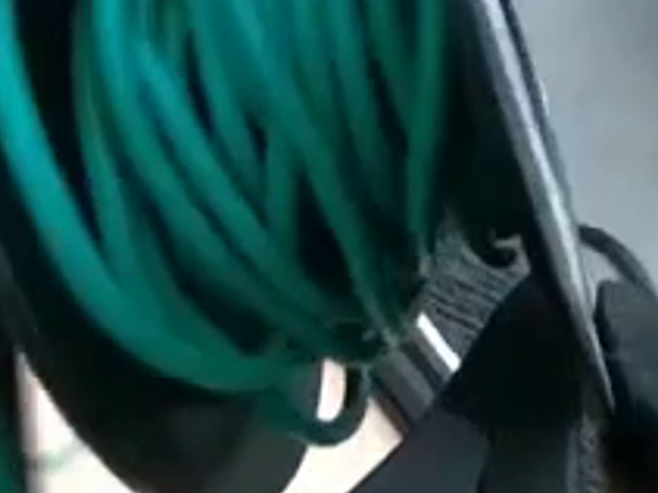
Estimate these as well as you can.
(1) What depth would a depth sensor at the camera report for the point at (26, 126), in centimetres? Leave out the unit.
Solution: 8.7
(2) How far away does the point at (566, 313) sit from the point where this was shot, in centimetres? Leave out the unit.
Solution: 8.4
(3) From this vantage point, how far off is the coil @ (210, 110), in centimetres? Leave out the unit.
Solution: 9.1
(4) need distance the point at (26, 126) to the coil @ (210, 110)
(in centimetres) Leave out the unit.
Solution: 1.5
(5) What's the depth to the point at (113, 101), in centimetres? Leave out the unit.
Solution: 9.1
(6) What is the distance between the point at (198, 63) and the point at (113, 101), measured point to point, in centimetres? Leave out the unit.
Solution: 0.8
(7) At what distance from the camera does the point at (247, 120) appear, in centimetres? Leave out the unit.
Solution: 9.1
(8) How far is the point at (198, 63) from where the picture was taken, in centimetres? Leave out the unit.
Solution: 9.1
